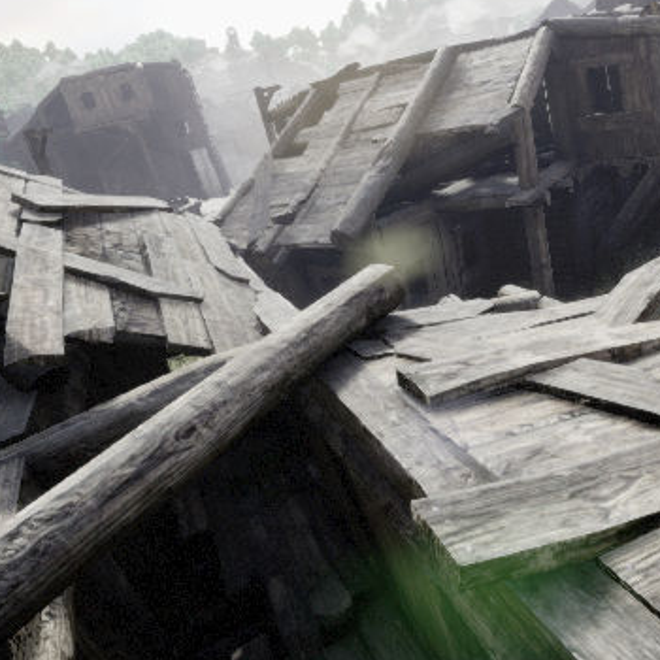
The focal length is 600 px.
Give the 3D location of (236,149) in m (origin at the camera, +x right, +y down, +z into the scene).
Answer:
(-8.72, -17.73, 61.40)

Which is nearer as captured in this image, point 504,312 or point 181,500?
point 504,312

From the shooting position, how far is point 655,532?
7.60ft

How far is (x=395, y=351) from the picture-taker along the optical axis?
466 cm

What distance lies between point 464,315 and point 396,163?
779 cm

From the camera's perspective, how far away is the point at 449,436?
11.0 ft

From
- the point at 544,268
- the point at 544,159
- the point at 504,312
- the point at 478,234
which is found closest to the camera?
the point at 504,312

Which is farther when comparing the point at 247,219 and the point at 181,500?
the point at 247,219

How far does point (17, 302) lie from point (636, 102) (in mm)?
12146

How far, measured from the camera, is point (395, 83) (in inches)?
589

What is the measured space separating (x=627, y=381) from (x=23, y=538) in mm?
3360

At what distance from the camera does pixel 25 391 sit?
19.6 feet

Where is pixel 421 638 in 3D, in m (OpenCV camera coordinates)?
(0.88, 2.89, 5.57)

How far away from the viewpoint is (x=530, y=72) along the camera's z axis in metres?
11.8

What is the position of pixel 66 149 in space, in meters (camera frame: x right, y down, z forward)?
(-17.63, -12.38, 44.57)

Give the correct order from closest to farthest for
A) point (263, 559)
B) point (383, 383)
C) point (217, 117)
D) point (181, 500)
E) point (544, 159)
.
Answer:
point (383, 383) < point (263, 559) < point (181, 500) < point (544, 159) < point (217, 117)

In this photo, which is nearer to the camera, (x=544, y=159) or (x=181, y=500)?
(x=181, y=500)

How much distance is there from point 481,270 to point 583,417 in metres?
12.3

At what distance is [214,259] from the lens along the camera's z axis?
25.7 feet

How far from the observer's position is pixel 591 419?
3.34 meters

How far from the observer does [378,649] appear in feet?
19.0

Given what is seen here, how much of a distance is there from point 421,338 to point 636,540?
269 cm

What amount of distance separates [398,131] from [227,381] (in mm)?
10048
